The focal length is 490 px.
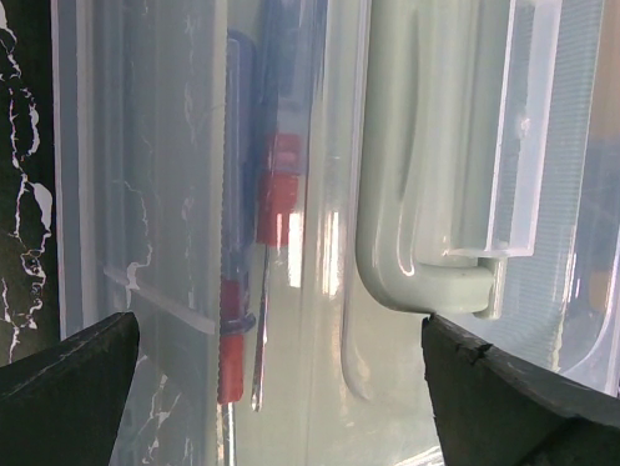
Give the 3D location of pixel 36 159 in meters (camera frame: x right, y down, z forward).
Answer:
(-0.154, -0.042, 0.266)

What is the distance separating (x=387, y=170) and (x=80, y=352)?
0.087 meters

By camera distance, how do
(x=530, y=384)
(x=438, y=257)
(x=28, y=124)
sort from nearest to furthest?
(x=530, y=384)
(x=438, y=257)
(x=28, y=124)

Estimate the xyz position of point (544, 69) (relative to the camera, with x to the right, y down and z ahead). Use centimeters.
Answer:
(7.0, -4.9, 15.3)

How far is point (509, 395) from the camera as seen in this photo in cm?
9.1

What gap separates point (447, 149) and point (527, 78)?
0.114 ft

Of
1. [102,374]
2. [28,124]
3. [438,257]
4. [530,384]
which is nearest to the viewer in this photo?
[530,384]

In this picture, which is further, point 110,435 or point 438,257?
point 438,257

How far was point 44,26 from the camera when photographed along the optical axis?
0.863 ft

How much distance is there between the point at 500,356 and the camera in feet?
0.353

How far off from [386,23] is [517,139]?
0.057 metres

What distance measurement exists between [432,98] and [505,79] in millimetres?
30

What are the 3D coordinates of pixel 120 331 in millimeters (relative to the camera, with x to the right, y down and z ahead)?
(-52, 27, 129)

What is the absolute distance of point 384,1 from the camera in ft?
0.403

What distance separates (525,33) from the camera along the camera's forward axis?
14.8 centimetres

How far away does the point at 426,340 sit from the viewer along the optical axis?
0.142 meters

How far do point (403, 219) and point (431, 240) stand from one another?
0.014 meters

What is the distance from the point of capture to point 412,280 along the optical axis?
138 millimetres

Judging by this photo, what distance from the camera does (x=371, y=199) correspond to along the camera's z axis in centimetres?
13.0

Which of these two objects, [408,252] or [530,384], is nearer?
[530,384]

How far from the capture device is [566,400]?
0.272ft

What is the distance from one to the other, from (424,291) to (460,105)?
0.054 meters

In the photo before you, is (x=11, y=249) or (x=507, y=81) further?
(x=11, y=249)
